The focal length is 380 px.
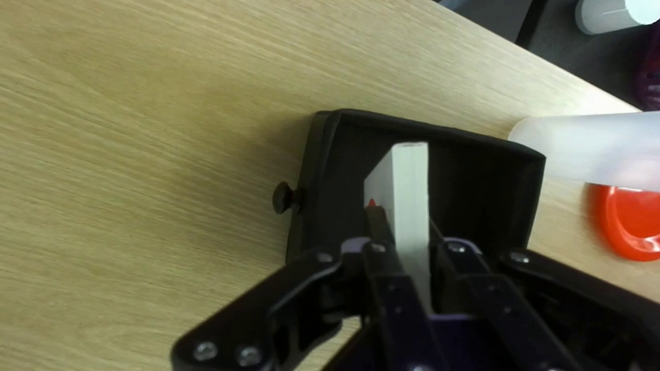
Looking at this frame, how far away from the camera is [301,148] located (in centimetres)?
30.0

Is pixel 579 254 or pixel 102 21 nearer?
pixel 102 21

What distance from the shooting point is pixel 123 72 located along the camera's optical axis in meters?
0.263

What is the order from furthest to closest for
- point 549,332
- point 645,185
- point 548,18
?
point 548,18 > point 645,185 > point 549,332

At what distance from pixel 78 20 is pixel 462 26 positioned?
11.20 inches

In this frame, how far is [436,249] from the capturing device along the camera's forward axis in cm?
13.2

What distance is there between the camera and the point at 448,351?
0.084 meters

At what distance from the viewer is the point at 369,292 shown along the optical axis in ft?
0.333

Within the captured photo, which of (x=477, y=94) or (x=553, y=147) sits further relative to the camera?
(x=477, y=94)

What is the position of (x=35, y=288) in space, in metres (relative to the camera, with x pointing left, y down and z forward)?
(0.213, 0.073, 0.273)

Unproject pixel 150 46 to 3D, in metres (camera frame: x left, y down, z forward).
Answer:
(0.126, -0.099, 0.264)

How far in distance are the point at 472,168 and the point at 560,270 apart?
222 millimetres

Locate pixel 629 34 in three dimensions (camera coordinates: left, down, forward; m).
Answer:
(-0.480, -0.247, 0.608)

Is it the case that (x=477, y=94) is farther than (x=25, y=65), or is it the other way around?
(x=477, y=94)

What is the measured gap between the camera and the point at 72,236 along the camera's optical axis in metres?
0.273

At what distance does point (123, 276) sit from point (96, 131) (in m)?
0.109

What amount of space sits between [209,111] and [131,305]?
0.161 meters

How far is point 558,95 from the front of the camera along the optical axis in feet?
1.130

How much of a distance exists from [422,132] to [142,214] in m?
0.213

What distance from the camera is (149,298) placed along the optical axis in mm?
293

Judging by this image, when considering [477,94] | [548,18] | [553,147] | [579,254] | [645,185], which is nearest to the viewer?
[645,185]

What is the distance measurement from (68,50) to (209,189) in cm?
13.0

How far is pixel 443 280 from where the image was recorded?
0.124 meters
